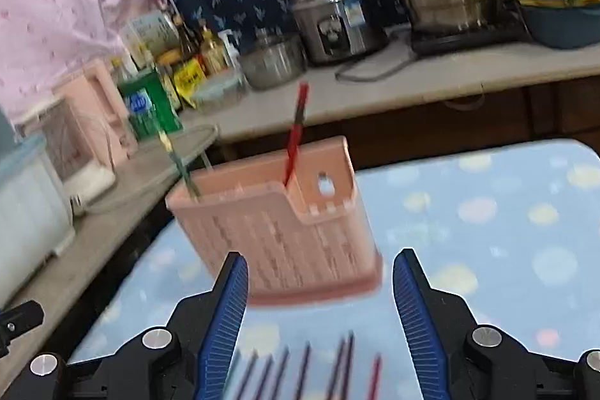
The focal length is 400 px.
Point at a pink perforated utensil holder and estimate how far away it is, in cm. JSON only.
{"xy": [304, 238], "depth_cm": 36.3}
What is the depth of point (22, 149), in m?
0.47
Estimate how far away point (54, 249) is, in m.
0.54
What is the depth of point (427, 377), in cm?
7.5
